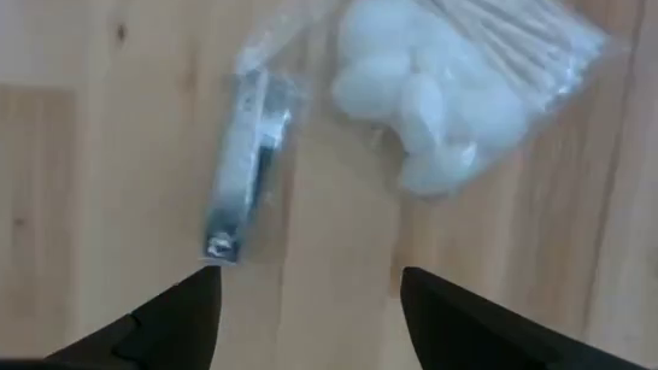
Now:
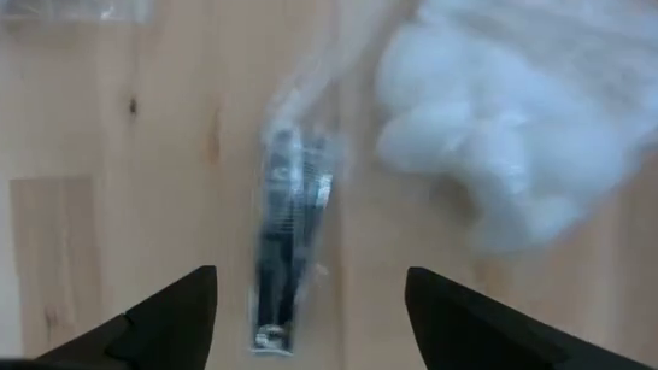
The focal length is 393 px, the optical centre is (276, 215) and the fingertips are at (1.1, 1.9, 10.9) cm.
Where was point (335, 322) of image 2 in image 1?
[280, 244]
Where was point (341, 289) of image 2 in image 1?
[287, 215]
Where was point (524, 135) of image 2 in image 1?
[450, 90]
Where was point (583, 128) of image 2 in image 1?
[494, 90]
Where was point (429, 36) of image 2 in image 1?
out of view
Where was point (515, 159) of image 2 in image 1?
[441, 110]
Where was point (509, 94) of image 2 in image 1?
[440, 54]
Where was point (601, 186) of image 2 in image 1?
[506, 142]
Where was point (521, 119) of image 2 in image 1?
[449, 76]
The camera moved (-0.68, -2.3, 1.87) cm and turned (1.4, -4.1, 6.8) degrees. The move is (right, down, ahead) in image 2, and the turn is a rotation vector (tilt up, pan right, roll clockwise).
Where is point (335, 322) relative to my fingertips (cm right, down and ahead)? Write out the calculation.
In image 1: (280, 244)
Lens distortion: small
With the camera's turn undone = (280, 244) rotated by (-1.4, 4.1, -6.8) degrees = (312, 251)
Shift in y = 251 − 322 = -71 px
Pixels from centre = 251 − 215 = 36 px
Depth = (focal length × move down − pixels from centre × move ahead) / shift = (393 × (-2.3) − 36 × 1.87) / (-71) = (-903.9 − 67.32) / (-71) = -971.22 / (-71) = 13.7 cm
Right of the camera = (x − centre x) × depth / focal length = (335 − 276) × 13.7 / 393 = 2.1 cm
Down from the camera = (y − centre y) × depth / focal length = (322 − 215) × 13.7 / 393 = 3.7 cm
From the fingertips = (right, down, depth) − fingertips = (2.1, 3.7, 13.7) − (1.1, 1.9, 10.9) = (1.0, 1.8, 2.8) cm
If I closed now, would that point be between the fingertips? no
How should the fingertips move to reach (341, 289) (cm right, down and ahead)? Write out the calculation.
In image 1: (287, 215)
Lens distortion: small
With the camera's turn undone = (287, 215) rotated by (-1.4, 4.1, -6.8) degrees = (316, 222)
Shift in y = 222 − 289 = -67 px
Pixels from centre = 222 − 215 = 7 px
Depth = (focal length × move down − pixels from centre × move ahead) / shift = (393 × (-2.3) − 7 × 1.87) / (-67) = (-903.9 − 13.09) / (-67) = -916.99 / (-67) = 13.7 cm
Right of the camera = (x − centre x) × depth / focal length = (341 − 276) × 13.7 / 393 = 2.3 cm
Down from the camera = (y − centre y) × depth / focal length = (289 − 215) × 13.7 / 393 = 2.6 cm
From the fingertips = (right, down, depth) − fingertips = (2.3, 2.6, 13.7) − (1.1, 1.9, 10.9) = (1.2, 0.7, 2.8) cm
If I closed now, would that point be between the fingertips? no
